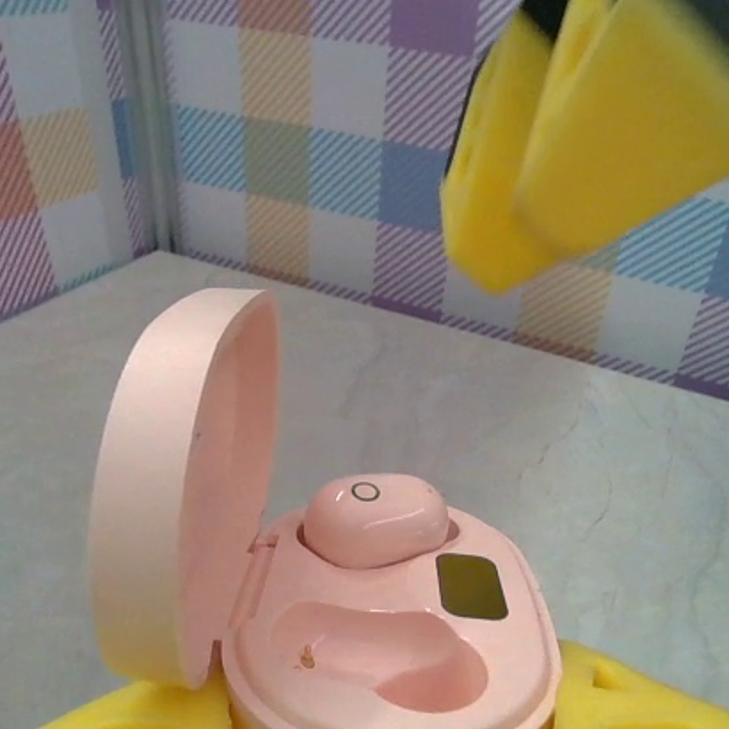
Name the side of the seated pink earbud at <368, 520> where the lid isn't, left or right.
Right

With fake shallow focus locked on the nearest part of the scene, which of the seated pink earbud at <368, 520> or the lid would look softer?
The seated pink earbud

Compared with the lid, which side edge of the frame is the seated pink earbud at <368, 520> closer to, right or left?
Right

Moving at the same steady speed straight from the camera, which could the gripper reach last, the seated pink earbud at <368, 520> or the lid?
The seated pink earbud

